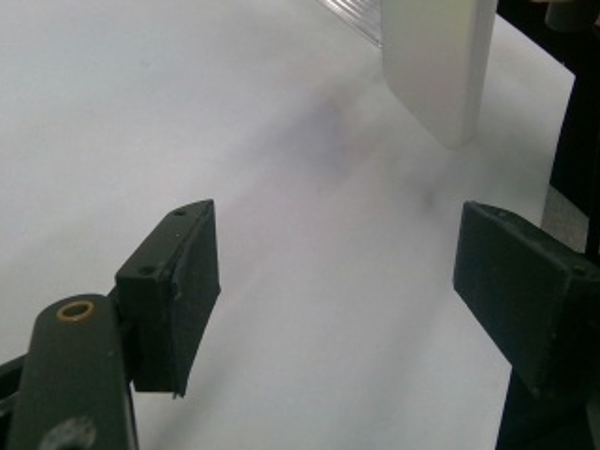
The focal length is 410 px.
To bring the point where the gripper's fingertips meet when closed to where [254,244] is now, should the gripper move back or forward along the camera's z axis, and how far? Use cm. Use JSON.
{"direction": "forward", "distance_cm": 7.5}

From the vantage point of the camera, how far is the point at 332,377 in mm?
169

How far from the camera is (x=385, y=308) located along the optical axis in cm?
19.8

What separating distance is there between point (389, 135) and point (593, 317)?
21.7 cm

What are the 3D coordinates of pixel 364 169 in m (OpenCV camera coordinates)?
(0.038, -0.033, 0.242)

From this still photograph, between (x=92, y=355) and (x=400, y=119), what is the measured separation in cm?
26.2

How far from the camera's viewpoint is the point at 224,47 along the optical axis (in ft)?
0.811

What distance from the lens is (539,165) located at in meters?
0.328

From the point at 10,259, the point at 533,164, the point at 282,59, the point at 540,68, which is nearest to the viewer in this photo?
the point at 10,259

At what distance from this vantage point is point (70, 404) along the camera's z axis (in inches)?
2.02

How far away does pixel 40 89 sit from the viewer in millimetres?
182

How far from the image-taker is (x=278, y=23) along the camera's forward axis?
11.16 inches

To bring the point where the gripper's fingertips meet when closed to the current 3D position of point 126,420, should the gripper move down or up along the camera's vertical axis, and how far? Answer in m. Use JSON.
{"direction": "down", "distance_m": 0.022}

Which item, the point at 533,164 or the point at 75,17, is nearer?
the point at 75,17

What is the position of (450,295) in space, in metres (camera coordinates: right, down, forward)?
(0.081, 0.038, 0.219)

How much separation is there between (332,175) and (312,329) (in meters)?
0.091

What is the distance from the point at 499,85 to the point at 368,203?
0.768 ft

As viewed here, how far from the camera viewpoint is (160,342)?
0.074 m

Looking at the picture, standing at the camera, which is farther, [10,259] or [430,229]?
[430,229]

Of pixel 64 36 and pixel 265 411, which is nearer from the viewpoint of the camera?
pixel 265 411

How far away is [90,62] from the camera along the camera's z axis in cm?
20.1

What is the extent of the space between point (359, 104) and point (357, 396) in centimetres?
18.5

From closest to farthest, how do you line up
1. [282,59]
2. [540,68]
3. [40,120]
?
1. [40,120]
2. [282,59]
3. [540,68]

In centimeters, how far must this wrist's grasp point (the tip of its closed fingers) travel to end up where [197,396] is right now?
8.2

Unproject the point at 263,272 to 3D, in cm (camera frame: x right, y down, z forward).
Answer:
(-1.6, 2.1, 18.1)

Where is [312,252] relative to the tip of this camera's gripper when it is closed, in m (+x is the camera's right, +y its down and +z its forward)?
(-0.003, 0.011, 0.086)
